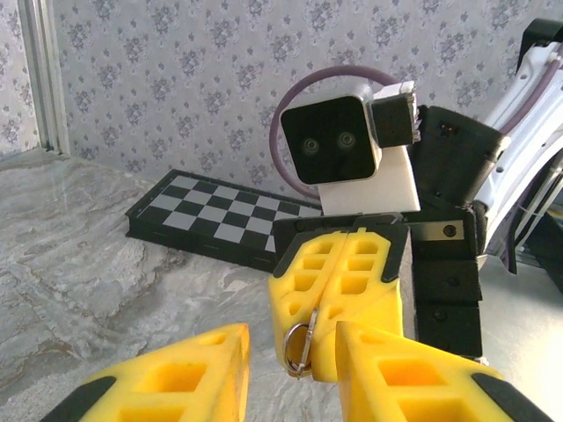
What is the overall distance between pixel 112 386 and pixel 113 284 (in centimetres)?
43.6

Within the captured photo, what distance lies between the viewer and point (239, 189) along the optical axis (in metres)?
0.641

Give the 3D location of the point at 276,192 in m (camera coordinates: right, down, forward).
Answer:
(-0.006, -0.038, 0.721)

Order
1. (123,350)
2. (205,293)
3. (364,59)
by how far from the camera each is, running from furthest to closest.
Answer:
(364,59) > (205,293) > (123,350)

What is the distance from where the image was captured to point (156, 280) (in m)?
0.472

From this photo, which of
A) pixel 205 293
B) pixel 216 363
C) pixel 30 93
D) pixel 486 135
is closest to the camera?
pixel 216 363

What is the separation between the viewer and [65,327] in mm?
382

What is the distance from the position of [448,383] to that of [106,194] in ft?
2.166

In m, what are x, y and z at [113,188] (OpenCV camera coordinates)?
(-0.312, -0.042, 0.643)

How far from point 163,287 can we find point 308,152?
14.87 inches

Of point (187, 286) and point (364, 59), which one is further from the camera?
point (364, 59)

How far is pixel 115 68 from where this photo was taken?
0.674 meters

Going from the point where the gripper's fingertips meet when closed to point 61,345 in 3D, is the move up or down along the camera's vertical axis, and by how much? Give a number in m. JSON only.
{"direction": "down", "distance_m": 0.108}

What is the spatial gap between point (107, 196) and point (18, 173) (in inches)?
6.48

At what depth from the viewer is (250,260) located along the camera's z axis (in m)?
0.511

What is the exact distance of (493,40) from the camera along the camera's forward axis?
20.61 inches

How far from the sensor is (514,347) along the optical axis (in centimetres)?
49.0

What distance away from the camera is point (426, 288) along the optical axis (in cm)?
16.5

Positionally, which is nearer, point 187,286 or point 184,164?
point 187,286

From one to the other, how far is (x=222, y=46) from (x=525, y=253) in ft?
2.291

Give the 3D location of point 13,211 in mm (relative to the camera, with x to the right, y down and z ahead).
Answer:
(-410, 0, 525)

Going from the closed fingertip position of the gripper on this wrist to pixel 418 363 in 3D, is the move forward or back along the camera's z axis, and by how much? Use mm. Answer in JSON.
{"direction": "back", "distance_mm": 24}

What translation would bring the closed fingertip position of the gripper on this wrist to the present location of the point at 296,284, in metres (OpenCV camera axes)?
(0.004, -0.009, 0.026)

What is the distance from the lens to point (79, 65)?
0.690m

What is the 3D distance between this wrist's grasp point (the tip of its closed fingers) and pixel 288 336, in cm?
0.5

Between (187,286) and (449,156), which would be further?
(187,286)

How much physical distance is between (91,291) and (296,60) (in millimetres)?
481
